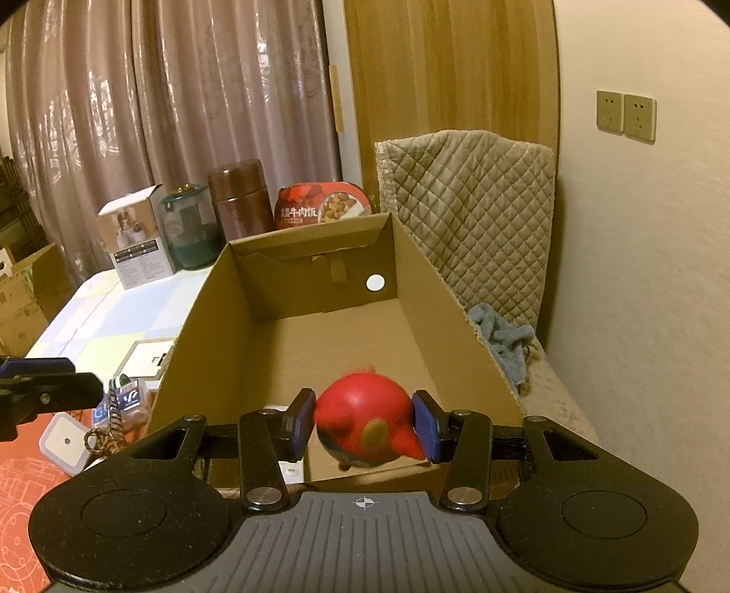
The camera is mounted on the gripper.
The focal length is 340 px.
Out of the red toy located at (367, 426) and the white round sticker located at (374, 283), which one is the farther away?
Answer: the white round sticker
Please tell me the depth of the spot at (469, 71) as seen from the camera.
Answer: 22.2 inches
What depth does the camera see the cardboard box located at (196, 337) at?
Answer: 10.8 inches
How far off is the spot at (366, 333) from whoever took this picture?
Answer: 16.8 inches
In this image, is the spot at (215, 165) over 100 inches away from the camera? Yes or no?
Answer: no
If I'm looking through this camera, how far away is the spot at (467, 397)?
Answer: 9.4 inches
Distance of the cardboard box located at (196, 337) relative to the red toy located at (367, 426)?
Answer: 8.4 inches
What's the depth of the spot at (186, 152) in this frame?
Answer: 49.0 inches
